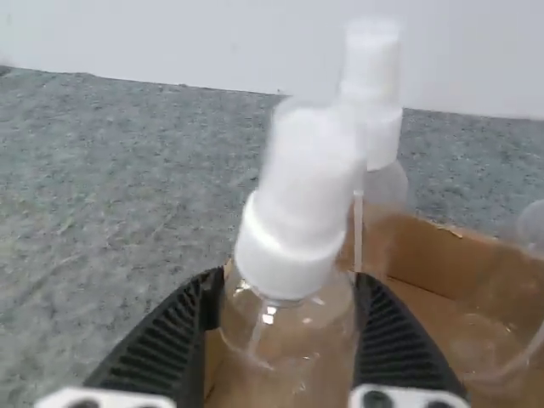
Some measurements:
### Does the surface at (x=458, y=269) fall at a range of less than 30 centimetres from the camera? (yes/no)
Yes.

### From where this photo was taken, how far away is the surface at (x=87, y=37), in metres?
It's 0.397 metres away.

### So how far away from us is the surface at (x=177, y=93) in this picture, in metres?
About 0.397 metres.

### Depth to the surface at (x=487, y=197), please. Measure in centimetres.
Looks like 29.0 centimetres.

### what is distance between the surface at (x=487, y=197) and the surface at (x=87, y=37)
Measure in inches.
Looks like 16.0 inches.

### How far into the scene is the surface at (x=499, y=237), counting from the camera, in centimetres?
The depth is 26.5 centimetres.

